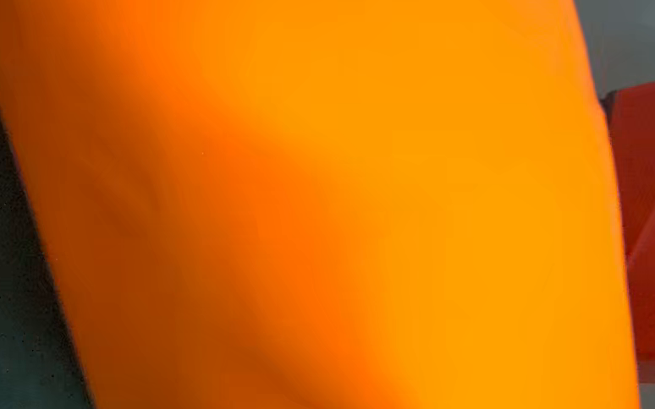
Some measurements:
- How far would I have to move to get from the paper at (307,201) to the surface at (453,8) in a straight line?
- 45 mm
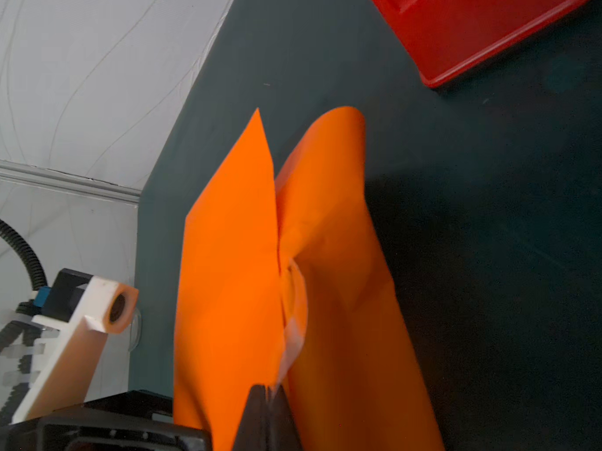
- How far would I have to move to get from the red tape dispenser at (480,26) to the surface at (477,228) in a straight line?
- 77 mm
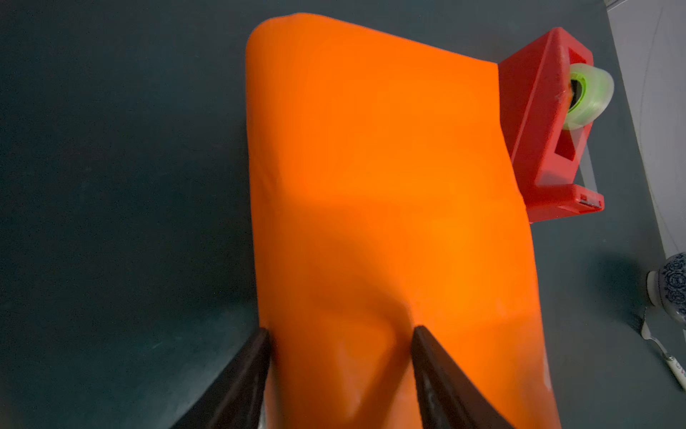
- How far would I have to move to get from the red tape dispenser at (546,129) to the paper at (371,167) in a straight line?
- 198 mm
